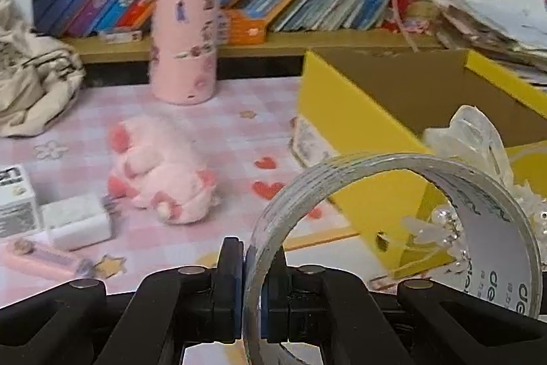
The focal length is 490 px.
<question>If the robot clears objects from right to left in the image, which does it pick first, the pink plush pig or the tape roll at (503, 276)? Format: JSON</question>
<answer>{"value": "the tape roll"}</answer>
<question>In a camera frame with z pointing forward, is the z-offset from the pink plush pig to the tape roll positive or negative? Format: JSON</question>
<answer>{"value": "negative"}</answer>
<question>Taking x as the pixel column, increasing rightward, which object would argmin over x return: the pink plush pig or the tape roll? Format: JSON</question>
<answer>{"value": "the pink plush pig"}</answer>
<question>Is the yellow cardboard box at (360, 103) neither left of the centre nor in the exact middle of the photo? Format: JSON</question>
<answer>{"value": "yes"}</answer>
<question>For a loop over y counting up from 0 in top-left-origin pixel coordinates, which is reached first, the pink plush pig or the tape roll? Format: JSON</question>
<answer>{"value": "the pink plush pig"}</answer>
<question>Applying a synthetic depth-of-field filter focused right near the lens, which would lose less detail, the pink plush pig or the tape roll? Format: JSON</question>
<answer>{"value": "the tape roll"}</answer>
